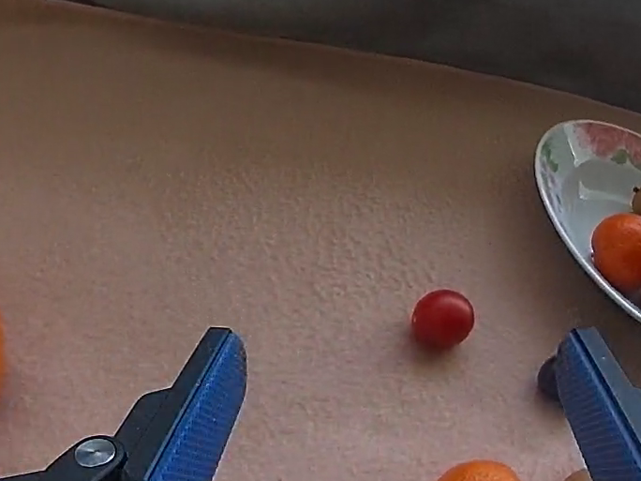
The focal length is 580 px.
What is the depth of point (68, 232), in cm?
20.7
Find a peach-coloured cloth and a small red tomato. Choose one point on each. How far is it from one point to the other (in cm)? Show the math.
Peach-coloured cloth: at (140, 183), depth ~ 24.0 cm
Small red tomato: at (441, 318), depth ~ 22.4 cm
Difference in the image plane ~ 14.4 cm
Depth difference = 24.0 - 22.4 = 1.6 cm
Total distance = sqrt(difference in the image plane**2 + depth difference**2) = sqrt(14.4**2 + 1.6**2) = 14.5 cm
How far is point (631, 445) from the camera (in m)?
0.078
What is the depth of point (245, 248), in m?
0.237
